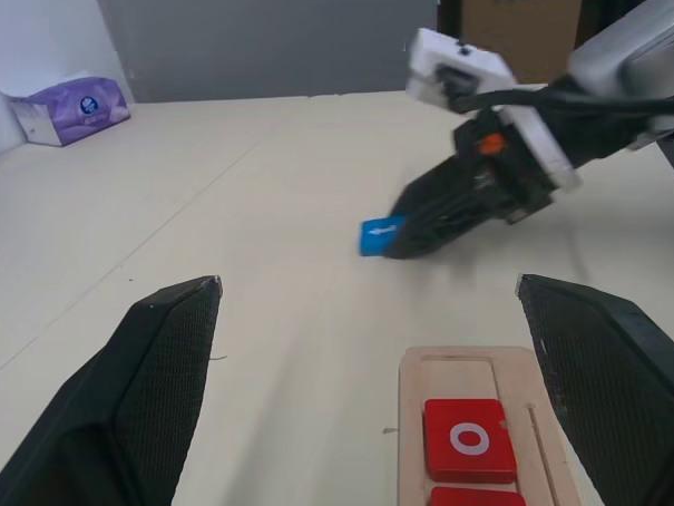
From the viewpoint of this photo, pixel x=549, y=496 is 17.5 cm away.
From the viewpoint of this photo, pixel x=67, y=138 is 71.5 cm away.
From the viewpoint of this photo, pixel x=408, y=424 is 20.8 cm away.
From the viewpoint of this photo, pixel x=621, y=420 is 6.8 cm away.
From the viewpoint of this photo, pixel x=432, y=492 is 16.9 cm away.
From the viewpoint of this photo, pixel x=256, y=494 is 19.2 cm away.
